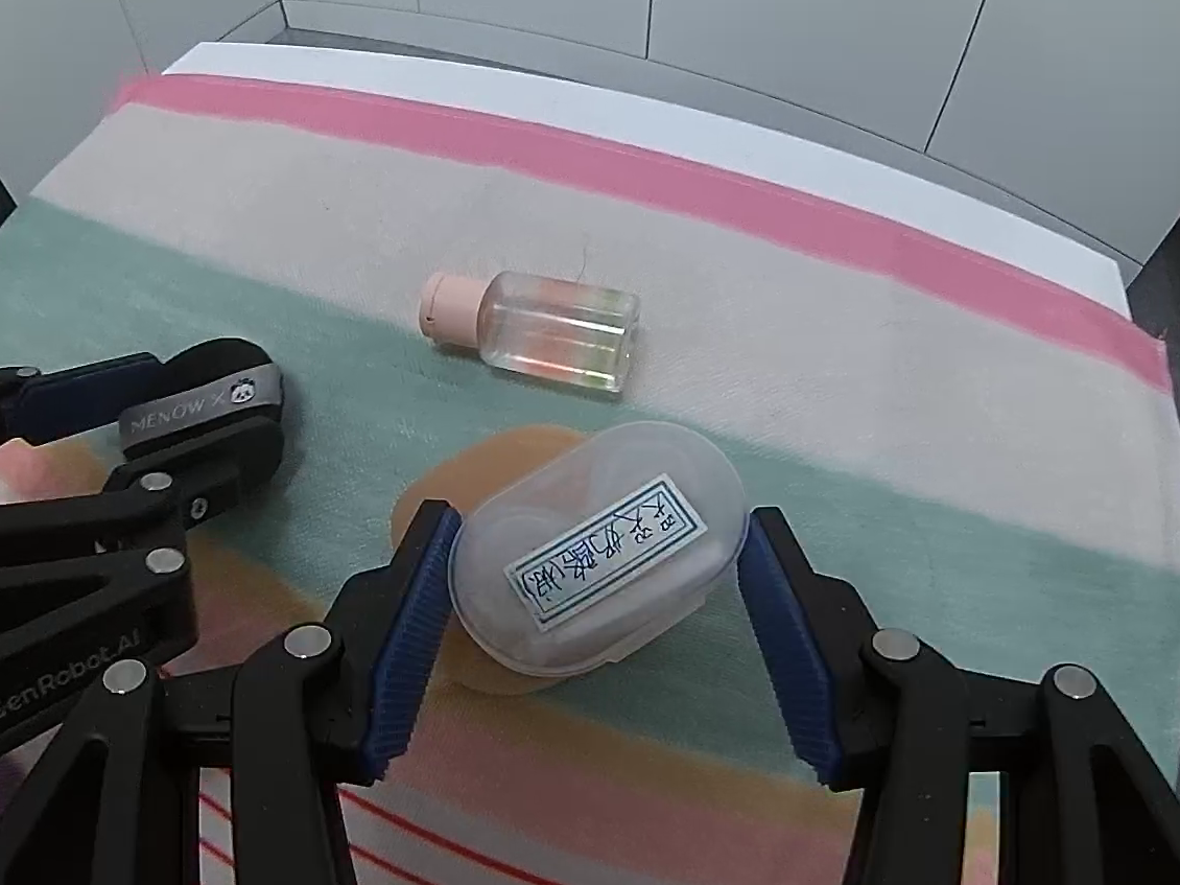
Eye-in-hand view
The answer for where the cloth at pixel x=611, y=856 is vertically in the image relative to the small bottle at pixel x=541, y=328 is down.
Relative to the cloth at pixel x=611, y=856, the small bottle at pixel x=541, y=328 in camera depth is farther.
